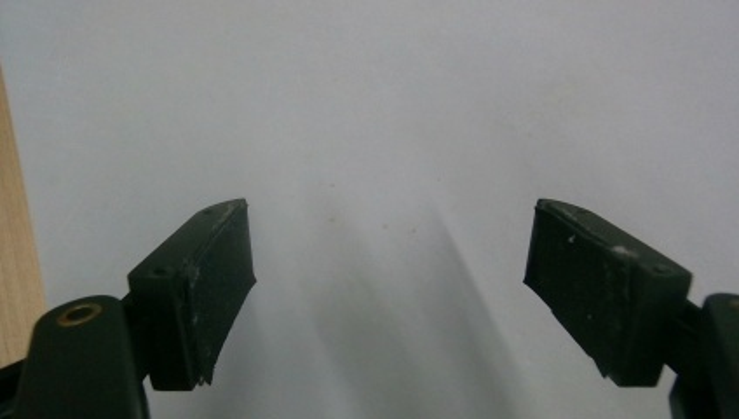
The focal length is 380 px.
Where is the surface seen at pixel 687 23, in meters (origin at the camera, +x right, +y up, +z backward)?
(0.151, 0.088, -0.179)

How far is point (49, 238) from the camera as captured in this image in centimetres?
12.7

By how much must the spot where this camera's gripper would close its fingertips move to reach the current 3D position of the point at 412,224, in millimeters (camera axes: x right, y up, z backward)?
(7, 1, -23)

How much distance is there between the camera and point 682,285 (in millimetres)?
64

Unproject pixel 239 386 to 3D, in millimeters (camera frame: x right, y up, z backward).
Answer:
(-39, -53, -113)

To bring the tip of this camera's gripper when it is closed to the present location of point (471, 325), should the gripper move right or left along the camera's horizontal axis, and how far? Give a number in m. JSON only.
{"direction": "right", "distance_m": 0.025}

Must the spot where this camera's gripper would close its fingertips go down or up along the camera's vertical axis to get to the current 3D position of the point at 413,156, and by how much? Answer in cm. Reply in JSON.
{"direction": "up", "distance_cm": 2.7}

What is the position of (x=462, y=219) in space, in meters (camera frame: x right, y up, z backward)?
(0.034, -0.004, -0.137)

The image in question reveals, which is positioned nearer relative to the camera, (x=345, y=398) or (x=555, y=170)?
(x=345, y=398)

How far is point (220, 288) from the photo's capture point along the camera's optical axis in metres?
0.078

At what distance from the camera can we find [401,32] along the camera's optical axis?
0.168 metres

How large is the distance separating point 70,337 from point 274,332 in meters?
0.069

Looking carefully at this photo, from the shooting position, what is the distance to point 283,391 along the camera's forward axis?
11.3cm

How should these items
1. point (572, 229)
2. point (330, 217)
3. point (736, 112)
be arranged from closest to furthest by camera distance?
point (572, 229)
point (330, 217)
point (736, 112)

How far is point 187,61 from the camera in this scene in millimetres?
156

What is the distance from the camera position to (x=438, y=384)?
0.117 m

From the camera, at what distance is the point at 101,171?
5.39 inches

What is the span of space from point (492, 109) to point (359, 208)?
0.070m

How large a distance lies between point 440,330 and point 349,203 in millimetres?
53

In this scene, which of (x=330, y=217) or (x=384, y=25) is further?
(x=384, y=25)

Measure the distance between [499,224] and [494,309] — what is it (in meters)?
0.031

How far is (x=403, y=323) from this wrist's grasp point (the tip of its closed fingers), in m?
0.033

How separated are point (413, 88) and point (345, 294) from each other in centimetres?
8.8

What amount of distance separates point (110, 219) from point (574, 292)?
143mm

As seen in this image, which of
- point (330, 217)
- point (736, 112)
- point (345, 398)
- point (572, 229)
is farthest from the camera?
point (736, 112)

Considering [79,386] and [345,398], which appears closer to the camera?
[79,386]

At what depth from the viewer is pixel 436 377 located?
0.386 ft
